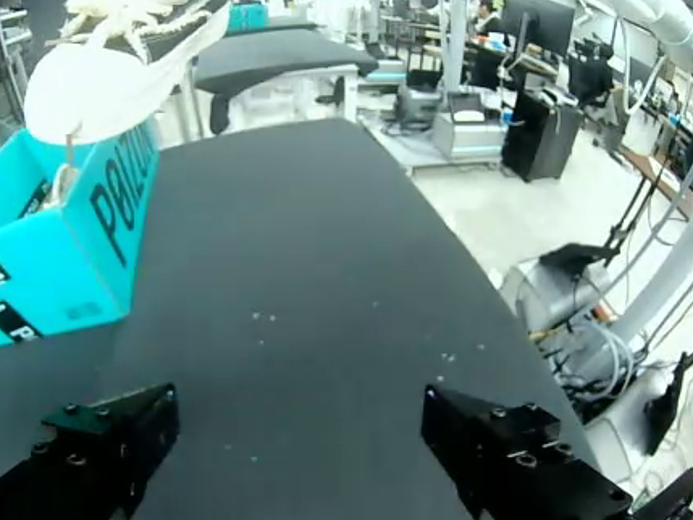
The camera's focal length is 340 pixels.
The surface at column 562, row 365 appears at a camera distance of 0.94 m.
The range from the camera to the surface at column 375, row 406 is 0.27 m.
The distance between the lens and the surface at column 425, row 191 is 1.83 m.
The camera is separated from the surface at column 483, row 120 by 1.86 m.
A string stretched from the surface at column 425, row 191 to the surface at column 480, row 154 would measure 0.51 m.
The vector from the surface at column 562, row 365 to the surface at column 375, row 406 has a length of 1.00 m.
